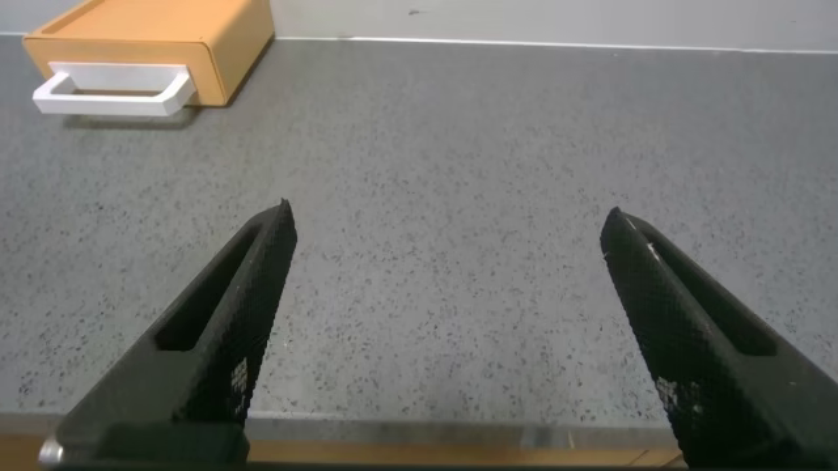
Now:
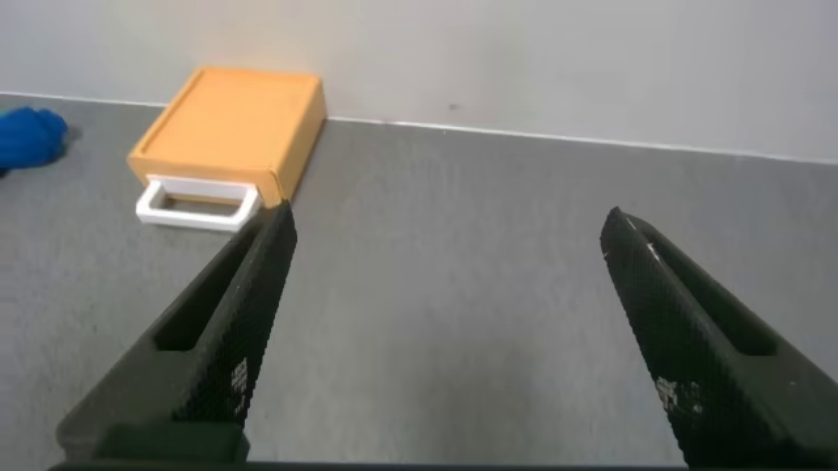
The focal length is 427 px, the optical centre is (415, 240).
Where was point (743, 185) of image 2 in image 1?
[729, 72]
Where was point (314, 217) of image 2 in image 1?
[260, 112]
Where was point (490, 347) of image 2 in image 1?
[477, 209]
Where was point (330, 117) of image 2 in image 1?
[279, 36]
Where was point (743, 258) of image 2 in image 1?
[747, 124]
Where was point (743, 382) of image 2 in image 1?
on the gripper
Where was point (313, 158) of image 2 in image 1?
[260, 68]
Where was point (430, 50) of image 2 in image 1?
out of view
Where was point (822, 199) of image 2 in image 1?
[813, 79]
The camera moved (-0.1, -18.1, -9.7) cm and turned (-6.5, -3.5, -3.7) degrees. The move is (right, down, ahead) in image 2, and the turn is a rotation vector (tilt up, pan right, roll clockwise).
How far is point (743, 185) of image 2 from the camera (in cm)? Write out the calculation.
Match in image 1: (729, 72)
Lens distortion: small
Corrected for the turn = (729, 72) rotated by (6.5, 3.5, 3.7) degrees = (803, 27)
Shift in y = 27 − 185 = -158 px
Pixels from centre = 27 − 240 = -213 px
Depth = (focal length × move down − pixels from centre × move ahead) ÷ shift = (427 × (-18.1) − (-213) × (-9.7)) ÷ (-158) = (-7728.7 − 2066.1) ÷ (-158) = -9794.8 ÷ (-158) = 62.0 cm
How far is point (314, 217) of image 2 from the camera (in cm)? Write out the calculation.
Match in image 1: (260, 112)
Lens distortion: small
Corrected for the turn = (260, 112) rotated by (6.5, 3.5, 3.7) degrees = (293, 51)
Shift in y = 51 − 217 = -166 px
Pixels from centre = 51 − 240 = -189 px
Depth = (focal length × move down − pixels from centre × move ahead) ÷ shift = (427 × (-18.1) − (-189) × (-9.7)) ÷ (-166) = (-7728.7 − 1833.3) ÷ (-166) = -9562 ÷ (-166) = 57.6 cm
